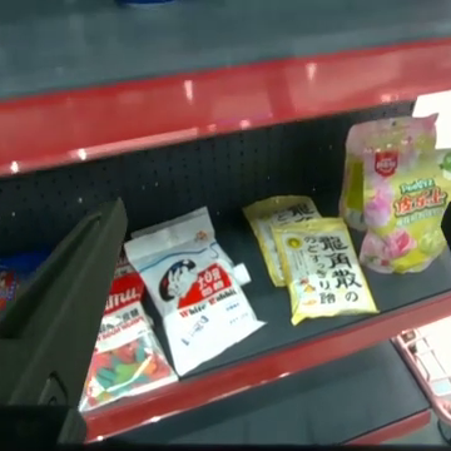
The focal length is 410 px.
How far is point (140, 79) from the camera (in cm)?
25.4
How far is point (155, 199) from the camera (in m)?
0.69
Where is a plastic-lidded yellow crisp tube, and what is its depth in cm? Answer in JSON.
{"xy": [327, 286], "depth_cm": 63.1}
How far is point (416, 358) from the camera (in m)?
0.96
